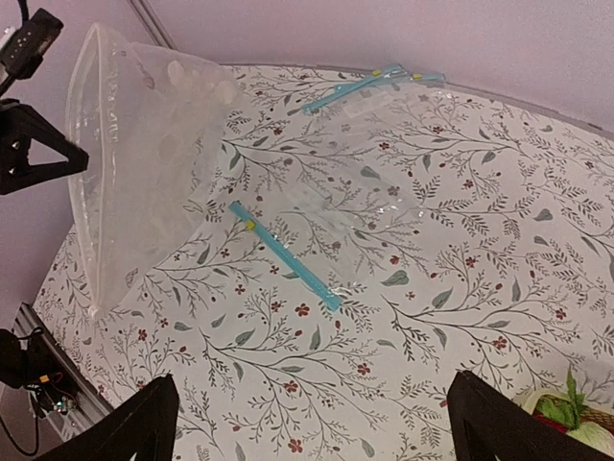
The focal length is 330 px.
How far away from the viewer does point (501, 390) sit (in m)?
0.293

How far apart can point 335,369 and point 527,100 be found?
1.755ft

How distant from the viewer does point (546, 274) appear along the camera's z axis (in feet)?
1.093

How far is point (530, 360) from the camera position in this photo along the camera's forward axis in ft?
0.975

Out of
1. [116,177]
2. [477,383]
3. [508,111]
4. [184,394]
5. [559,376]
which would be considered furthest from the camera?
[508,111]

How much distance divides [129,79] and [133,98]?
0.056ft

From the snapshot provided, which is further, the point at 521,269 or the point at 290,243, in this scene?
the point at 290,243

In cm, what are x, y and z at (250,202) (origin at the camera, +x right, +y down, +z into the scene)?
(-8.7, -4.1, 49.1)

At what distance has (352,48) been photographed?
551 mm

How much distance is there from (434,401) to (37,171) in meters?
0.441

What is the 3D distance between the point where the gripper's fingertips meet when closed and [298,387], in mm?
295

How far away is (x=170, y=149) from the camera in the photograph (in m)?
0.303

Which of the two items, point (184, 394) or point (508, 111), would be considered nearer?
point (184, 394)

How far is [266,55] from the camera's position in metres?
0.652

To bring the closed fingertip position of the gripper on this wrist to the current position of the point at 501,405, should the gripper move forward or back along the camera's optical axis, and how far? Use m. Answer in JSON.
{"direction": "back", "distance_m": 0.027}

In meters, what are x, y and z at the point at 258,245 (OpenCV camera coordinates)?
(-0.070, 0.023, 0.455)

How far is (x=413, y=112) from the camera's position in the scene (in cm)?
49.2

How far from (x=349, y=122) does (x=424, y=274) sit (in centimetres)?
27.5

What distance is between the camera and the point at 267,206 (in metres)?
0.480

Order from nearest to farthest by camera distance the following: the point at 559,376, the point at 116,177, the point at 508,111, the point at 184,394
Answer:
the point at 116,177, the point at 559,376, the point at 184,394, the point at 508,111

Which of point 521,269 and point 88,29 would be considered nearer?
point 521,269

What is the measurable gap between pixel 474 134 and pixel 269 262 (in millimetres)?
362

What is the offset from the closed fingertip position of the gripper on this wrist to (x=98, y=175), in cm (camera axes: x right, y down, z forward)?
(-17.7, -9.7, 13.9)

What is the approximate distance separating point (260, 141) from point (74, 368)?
0.527 m

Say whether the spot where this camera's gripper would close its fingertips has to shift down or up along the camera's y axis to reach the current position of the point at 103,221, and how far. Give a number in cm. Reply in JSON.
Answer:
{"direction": "up", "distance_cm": 5.9}

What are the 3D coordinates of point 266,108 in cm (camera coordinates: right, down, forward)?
(-7.9, -22.6, 58.1)

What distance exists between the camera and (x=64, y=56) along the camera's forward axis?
0.497 m
